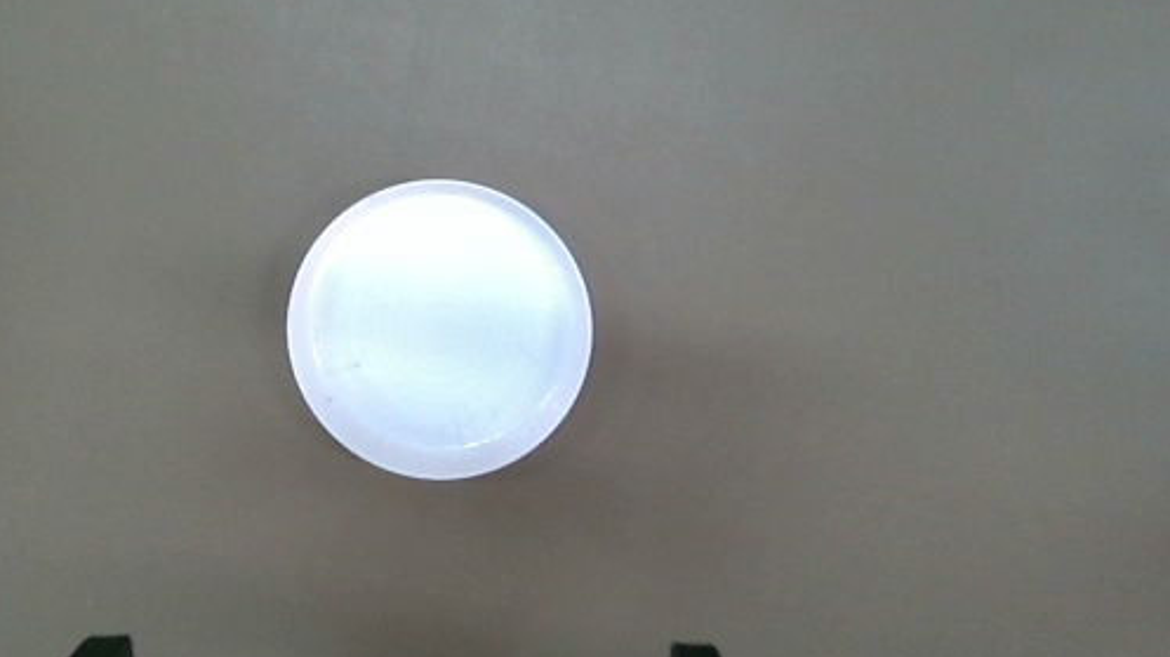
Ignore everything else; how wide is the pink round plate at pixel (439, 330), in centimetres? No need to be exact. Probably around 19 centimetres.
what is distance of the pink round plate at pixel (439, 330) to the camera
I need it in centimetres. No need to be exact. Close to 56 centimetres.
